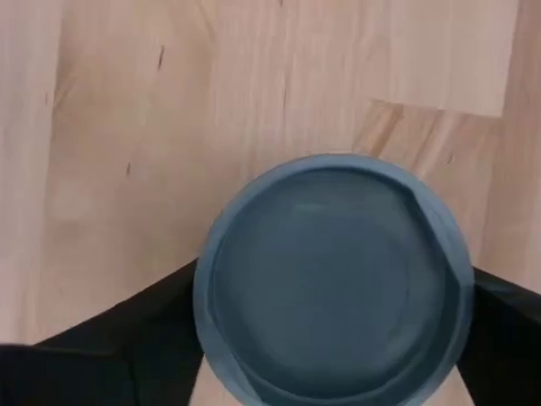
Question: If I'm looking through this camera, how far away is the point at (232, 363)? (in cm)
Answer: 8.3

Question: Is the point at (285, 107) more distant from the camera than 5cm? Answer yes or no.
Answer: Yes.

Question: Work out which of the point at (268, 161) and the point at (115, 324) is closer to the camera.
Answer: point at (115, 324)

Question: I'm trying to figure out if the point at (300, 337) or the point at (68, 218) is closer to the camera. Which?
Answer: point at (300, 337)

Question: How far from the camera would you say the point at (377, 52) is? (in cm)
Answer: 10.8

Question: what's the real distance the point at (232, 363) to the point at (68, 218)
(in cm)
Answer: 6.9

